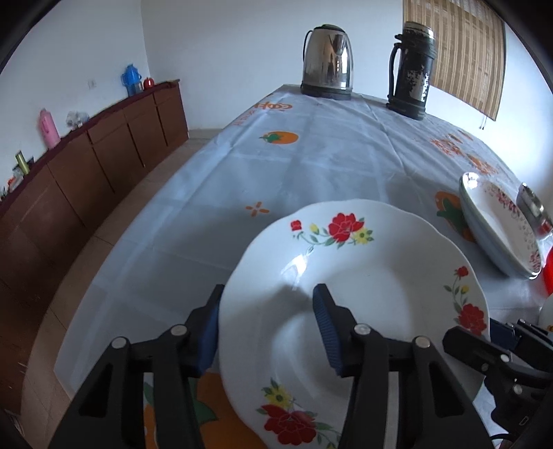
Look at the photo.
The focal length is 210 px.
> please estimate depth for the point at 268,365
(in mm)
91 mm
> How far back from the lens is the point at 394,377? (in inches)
3.6 in
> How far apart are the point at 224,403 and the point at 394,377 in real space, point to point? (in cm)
10.2 cm
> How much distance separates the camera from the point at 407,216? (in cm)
13.9 cm
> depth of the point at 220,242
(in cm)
16.4 cm
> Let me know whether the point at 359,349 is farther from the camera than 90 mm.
no
